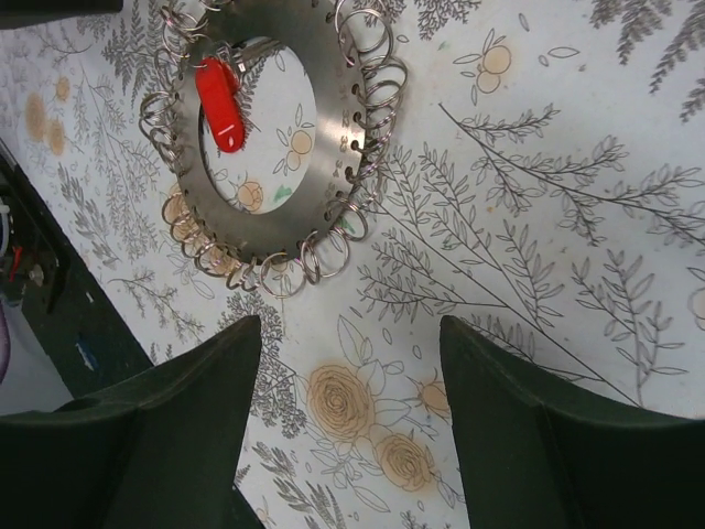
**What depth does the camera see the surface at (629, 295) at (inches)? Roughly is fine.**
6 in

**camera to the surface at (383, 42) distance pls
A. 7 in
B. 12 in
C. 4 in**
A. 7 in

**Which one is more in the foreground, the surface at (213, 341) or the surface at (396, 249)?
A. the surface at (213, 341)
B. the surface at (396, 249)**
A. the surface at (213, 341)

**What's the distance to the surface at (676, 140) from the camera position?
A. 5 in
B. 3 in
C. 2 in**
A. 5 in

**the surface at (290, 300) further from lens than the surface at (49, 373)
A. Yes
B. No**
B. No

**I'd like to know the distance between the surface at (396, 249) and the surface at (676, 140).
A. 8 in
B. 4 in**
B. 4 in

